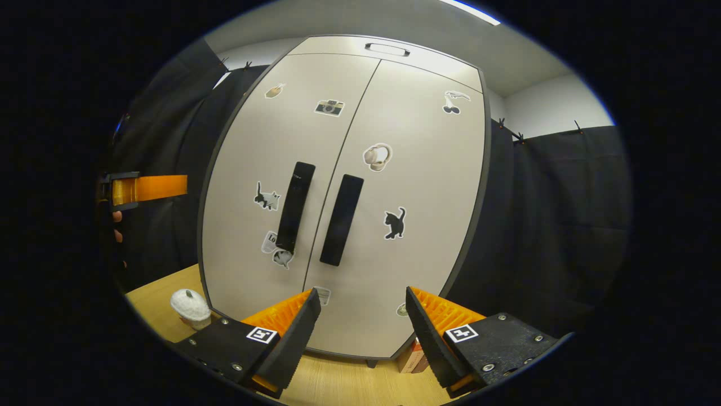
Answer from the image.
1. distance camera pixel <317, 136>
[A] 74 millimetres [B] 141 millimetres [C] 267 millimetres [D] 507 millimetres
C
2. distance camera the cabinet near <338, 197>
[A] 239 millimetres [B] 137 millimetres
A
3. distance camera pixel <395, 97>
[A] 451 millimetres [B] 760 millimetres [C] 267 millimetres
C
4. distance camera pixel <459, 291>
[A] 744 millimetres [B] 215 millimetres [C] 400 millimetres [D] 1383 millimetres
A
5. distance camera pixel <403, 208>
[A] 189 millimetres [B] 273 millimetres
B
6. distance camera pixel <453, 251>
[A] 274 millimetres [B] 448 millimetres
A
